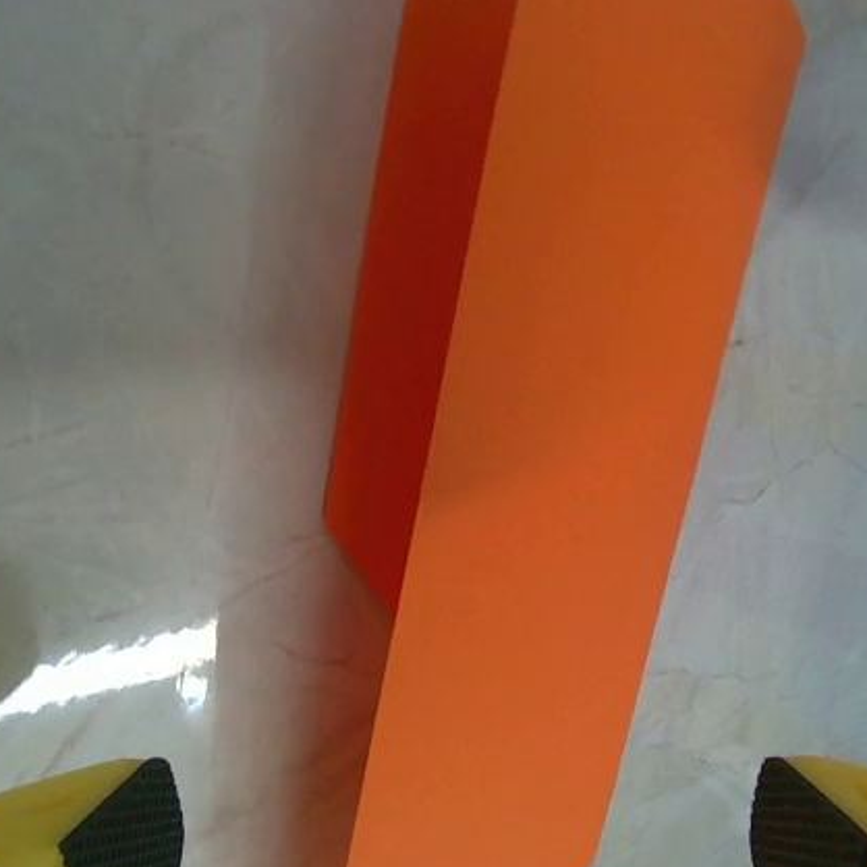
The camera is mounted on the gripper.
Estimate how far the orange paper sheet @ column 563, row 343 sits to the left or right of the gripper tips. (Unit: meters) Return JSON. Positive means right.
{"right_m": 0.016}
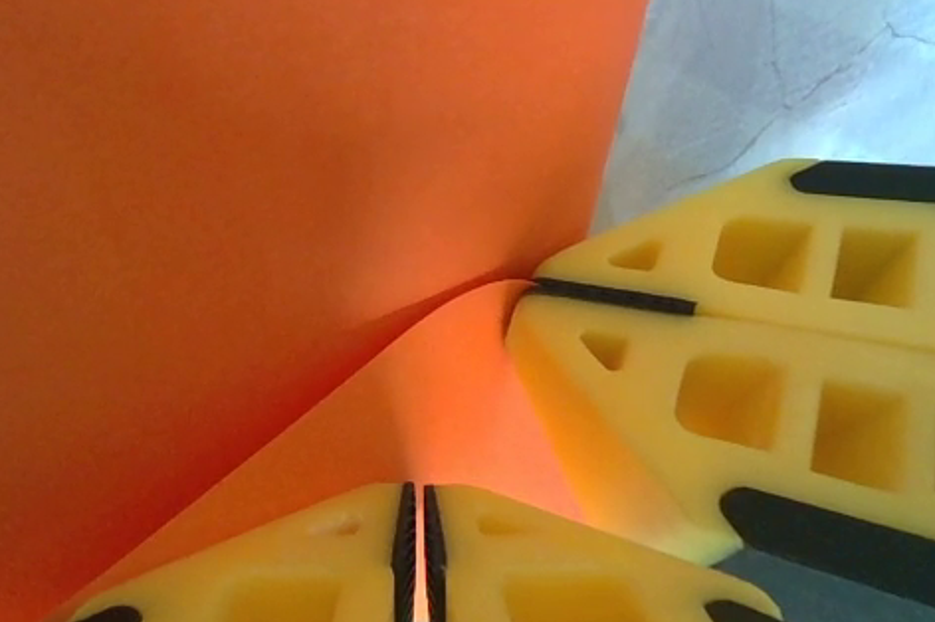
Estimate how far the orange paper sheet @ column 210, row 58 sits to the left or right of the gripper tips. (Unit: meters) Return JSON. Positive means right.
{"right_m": -0.016}
